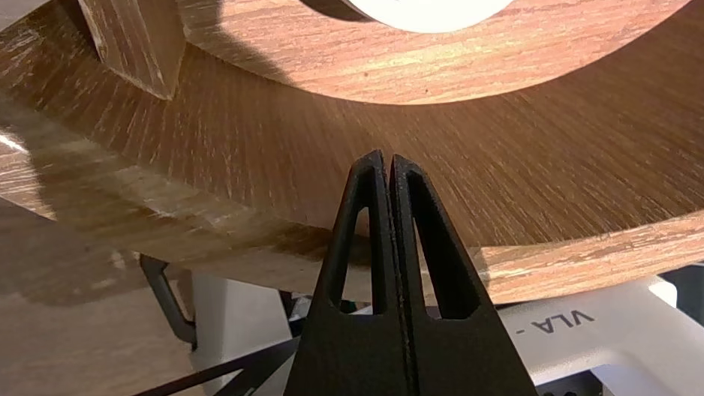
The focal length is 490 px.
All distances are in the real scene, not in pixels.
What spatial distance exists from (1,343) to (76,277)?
0.199 metres

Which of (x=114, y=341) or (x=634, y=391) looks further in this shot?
(x=114, y=341)

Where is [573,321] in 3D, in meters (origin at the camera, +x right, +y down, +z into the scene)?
(0.125, 0.070, 0.279)

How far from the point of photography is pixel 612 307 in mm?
283

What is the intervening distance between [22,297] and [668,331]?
91.8 cm

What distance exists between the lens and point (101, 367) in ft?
3.094

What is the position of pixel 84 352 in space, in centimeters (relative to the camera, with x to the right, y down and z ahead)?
(-50.1, 28.8, 91.3)

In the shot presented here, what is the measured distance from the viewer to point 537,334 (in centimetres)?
27.4

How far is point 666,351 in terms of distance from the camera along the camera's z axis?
251mm

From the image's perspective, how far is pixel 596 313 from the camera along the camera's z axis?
11.10 inches

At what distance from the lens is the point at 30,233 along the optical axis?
0.760 metres

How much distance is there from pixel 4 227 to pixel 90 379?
0.373m

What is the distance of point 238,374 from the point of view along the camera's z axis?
0.295 metres

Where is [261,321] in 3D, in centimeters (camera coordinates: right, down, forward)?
(-10.9, 14.7, 59.1)

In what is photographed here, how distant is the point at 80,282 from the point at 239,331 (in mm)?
405

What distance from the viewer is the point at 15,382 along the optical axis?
911 mm

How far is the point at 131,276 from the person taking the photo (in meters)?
0.849

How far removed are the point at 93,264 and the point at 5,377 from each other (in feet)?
1.024

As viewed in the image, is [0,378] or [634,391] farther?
[0,378]

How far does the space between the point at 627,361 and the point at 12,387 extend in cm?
105.8
